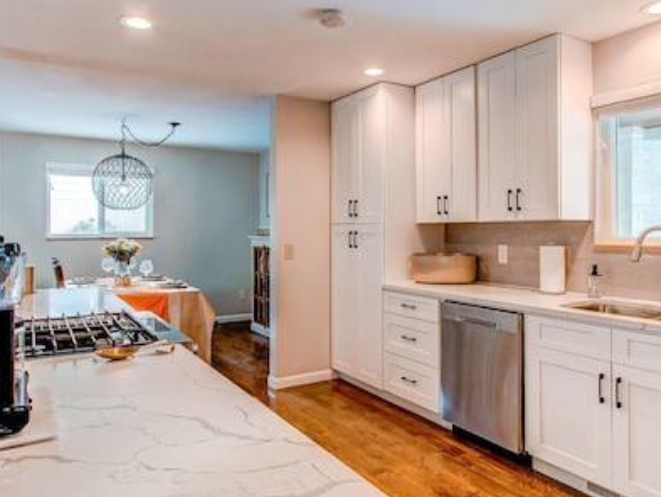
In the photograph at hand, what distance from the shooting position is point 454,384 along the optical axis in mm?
3250

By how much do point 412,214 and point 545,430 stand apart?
1.82m

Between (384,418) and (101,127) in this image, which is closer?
(384,418)

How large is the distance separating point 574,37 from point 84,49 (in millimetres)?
2834

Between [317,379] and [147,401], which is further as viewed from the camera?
[317,379]

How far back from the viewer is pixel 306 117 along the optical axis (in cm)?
438

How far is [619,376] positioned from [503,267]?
1.39m

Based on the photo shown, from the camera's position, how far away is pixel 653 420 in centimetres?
221

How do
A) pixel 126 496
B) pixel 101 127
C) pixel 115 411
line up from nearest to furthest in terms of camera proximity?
pixel 126 496
pixel 115 411
pixel 101 127

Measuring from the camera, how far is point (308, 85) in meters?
3.90

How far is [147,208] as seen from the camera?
690 centimetres

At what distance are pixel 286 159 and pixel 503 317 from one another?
2.21m

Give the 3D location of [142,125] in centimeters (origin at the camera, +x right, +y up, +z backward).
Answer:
(-196, 129, -557)

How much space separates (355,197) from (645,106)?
2102mm

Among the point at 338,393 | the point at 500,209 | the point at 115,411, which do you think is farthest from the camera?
the point at 338,393

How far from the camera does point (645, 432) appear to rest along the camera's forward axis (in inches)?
88.5

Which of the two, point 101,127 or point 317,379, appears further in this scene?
point 101,127

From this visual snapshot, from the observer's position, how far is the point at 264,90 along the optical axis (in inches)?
161

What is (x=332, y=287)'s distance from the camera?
450 centimetres

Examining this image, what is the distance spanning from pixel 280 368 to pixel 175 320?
35.7 inches

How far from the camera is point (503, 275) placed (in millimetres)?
3656

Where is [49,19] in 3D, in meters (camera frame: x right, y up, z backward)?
(-1.41, 1.16, -2.68)

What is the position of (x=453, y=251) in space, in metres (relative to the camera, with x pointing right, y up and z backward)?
(0.97, -0.02, -4.13)
